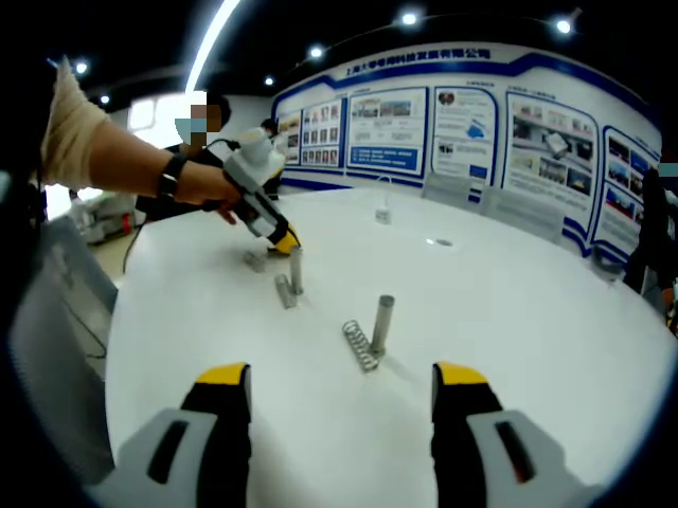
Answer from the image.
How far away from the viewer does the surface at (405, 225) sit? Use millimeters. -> approx. 552 millimeters
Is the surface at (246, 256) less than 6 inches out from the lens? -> no
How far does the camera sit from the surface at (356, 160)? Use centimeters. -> approx. 272.7 centimeters
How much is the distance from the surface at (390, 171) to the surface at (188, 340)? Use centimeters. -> approx. 261.2 centimeters
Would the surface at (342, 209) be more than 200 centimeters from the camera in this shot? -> no
